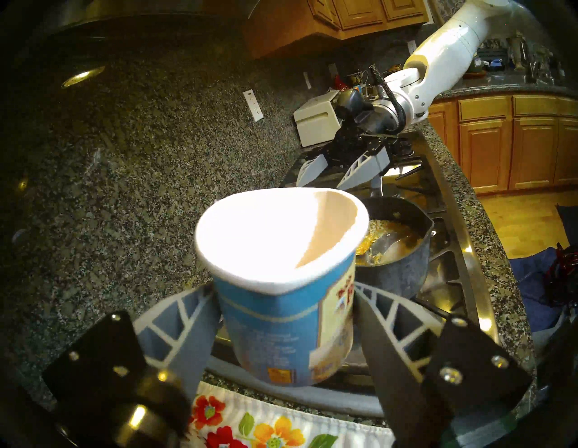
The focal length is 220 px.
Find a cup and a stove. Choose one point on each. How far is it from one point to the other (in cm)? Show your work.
Cup: pixel (276, 248), depth ≈ 14.4 cm
Stove: pixel (454, 287), depth ≈ 27.7 cm
Offset across the image ≈ 24.8 cm
Depth offset = 27.7 − 14.4 = 13.3 cm
Straight-line distance = √(offset across the image² + depth offset²) = √(24.8² + 13.3²) = 28.1 cm
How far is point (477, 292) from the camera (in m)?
0.275
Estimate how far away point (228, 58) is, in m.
0.677
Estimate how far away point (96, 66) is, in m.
0.317
